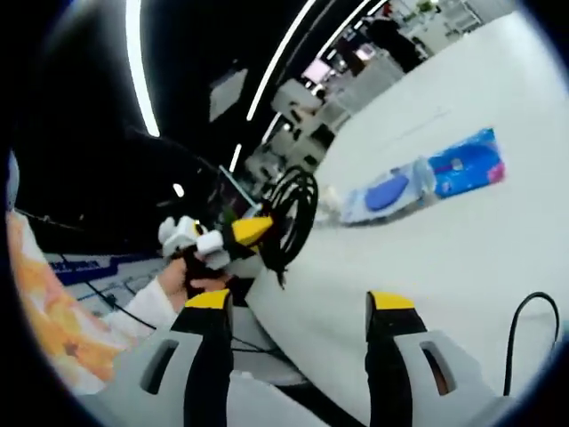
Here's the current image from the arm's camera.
Prompt: Which sits closer to the camera, point (379,270) or point (191,276), in this frame? Answer in JSON.
Response: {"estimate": "point (191,276)"}

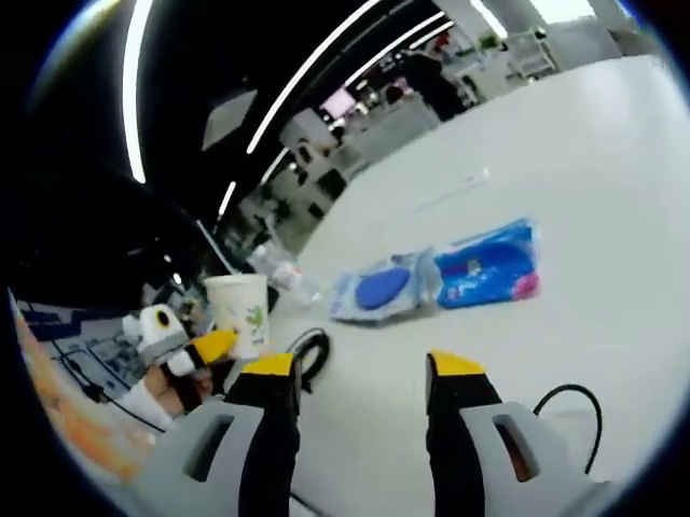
Prompt: Which sits closer to the camera, point (313,387) or point (500,350), in this frame? Answer in JSON.
Response: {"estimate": "point (500,350)"}

